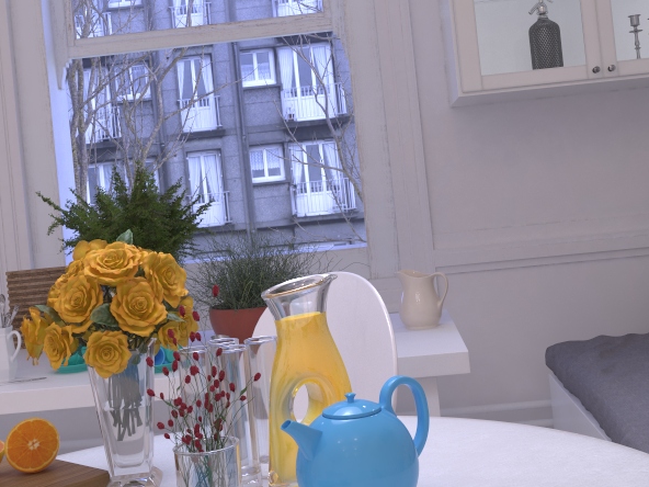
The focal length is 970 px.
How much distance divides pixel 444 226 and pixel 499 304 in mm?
309

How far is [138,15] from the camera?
3.35 metres

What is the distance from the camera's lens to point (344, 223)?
21.5 feet

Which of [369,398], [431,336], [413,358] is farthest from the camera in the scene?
[431,336]

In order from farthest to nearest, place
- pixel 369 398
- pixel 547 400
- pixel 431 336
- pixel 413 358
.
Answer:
1. pixel 547 400
2. pixel 431 336
3. pixel 413 358
4. pixel 369 398

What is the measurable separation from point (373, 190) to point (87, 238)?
39.8 inches

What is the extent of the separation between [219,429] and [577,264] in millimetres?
2276

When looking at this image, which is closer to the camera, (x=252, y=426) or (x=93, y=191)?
(x=252, y=426)

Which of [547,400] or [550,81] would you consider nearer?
[550,81]

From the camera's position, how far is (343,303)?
6.33 feet

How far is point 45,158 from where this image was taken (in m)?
3.29

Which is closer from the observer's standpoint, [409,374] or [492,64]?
[409,374]

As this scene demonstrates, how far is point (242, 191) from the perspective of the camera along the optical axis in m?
6.58

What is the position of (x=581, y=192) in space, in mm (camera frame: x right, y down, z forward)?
(835, -166, 3151)

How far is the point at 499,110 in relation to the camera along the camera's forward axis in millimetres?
3149

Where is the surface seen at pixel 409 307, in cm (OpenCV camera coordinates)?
(22, 17, 257)

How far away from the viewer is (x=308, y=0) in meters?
3.31

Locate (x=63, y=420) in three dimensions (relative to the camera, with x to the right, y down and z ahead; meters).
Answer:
(-0.87, 0.59, 3.30)

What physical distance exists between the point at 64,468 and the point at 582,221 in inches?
85.1

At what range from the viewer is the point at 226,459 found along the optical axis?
109cm

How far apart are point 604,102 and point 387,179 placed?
2.45 ft

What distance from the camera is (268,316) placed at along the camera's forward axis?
204 cm

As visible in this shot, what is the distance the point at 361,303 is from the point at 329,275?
60 cm
